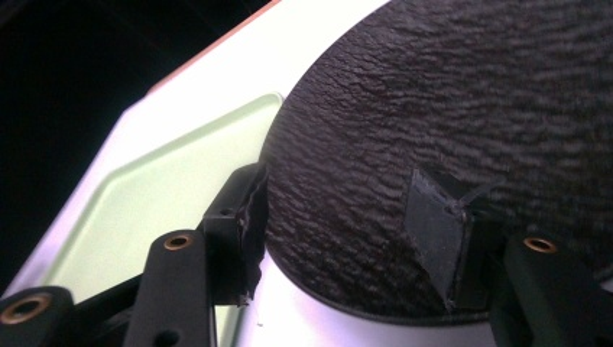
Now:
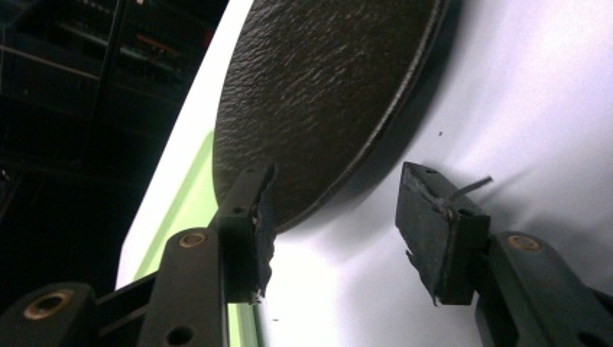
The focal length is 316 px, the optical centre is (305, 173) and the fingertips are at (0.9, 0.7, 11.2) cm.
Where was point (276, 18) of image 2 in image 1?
[410, 37]
